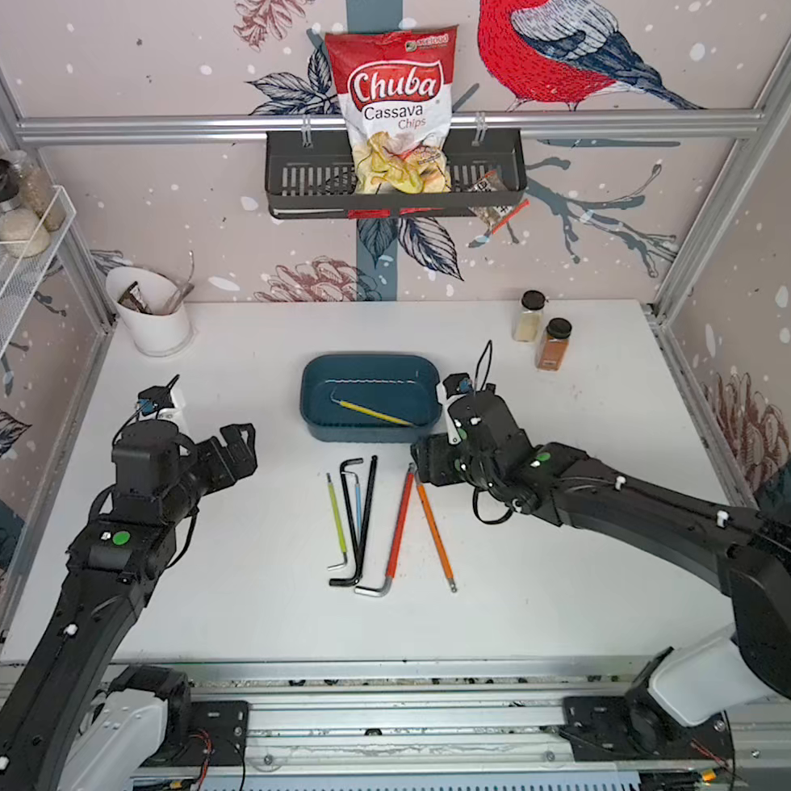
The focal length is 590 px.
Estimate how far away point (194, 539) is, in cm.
69.0
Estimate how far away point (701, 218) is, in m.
1.09
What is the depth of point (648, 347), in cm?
119.3
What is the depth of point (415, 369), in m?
1.06
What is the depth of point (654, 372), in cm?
113.9
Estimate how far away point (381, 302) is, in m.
1.26
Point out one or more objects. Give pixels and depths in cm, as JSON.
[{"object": "yellow sleeved hex key", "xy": [331, 390], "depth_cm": 109.2}, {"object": "long black hex key", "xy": [374, 461], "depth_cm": 100.5}, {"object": "teal plastic storage box", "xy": [391, 398], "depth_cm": 109.1}, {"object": "brown spice jar", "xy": [551, 357], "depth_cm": 110.1}, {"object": "green sleeved hex key", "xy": [336, 513], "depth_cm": 94.6}, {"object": "pale spice jar", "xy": [528, 328], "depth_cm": 115.9}]
